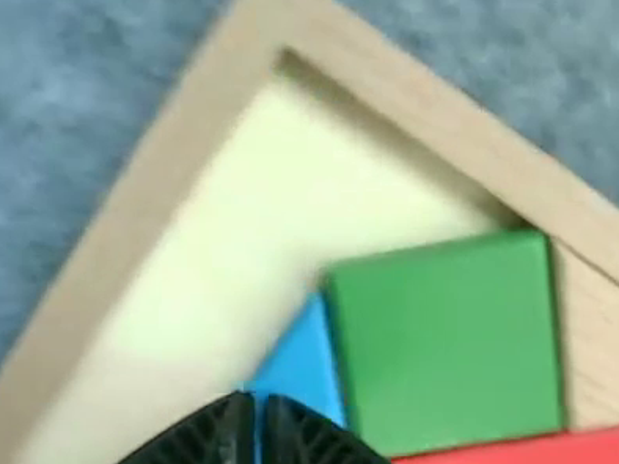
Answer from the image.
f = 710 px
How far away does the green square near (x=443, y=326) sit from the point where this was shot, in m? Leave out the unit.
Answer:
0.115
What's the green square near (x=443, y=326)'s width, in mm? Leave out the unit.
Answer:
35
